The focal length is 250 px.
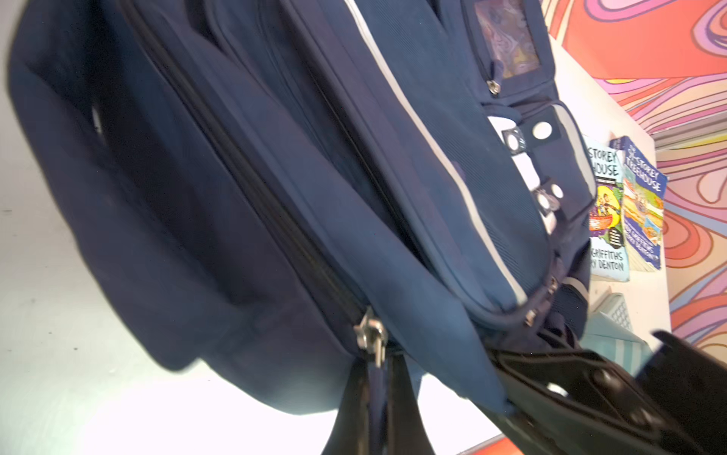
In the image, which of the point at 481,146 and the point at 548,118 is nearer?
the point at 481,146

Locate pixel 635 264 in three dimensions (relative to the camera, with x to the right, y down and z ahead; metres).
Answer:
(0.446, 0.061, 0.416)

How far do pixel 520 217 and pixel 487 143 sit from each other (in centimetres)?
5.0

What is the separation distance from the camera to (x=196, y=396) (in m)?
0.155

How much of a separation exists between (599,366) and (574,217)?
0.405 feet

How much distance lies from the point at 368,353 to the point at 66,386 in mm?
167

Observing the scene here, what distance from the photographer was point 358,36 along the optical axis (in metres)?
0.113

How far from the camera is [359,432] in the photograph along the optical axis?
62 mm

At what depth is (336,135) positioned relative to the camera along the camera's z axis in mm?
104

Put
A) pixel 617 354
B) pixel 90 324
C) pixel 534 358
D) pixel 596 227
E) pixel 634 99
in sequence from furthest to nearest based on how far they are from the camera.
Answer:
pixel 634 99, pixel 596 227, pixel 617 354, pixel 90 324, pixel 534 358

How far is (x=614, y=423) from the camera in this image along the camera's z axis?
0.098 metres

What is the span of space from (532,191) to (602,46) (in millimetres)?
504

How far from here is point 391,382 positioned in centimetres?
7.6

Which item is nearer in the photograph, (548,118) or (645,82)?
(548,118)

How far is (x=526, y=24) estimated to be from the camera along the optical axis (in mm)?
217

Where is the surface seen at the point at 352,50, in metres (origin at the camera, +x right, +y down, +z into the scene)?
(-0.005, -0.070, 0.109)

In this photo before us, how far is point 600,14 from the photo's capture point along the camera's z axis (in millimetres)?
426

